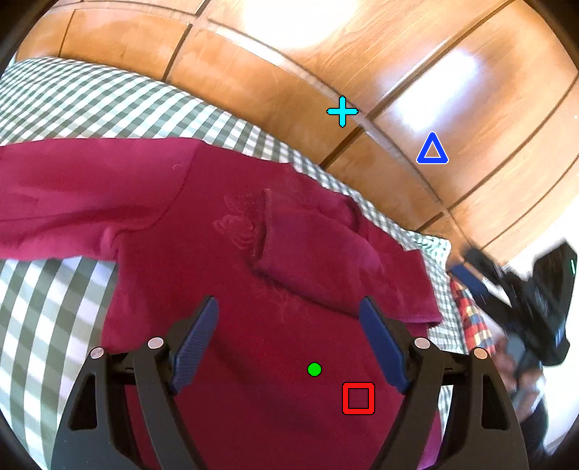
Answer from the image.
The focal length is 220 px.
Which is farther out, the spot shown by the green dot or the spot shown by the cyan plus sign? It would be the spot shown by the cyan plus sign.
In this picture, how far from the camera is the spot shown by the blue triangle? It's about 16 inches away.
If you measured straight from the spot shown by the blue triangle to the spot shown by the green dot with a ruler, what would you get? Estimated: 20 inches.
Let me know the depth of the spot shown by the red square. It's roughly 6 inches from the lens.
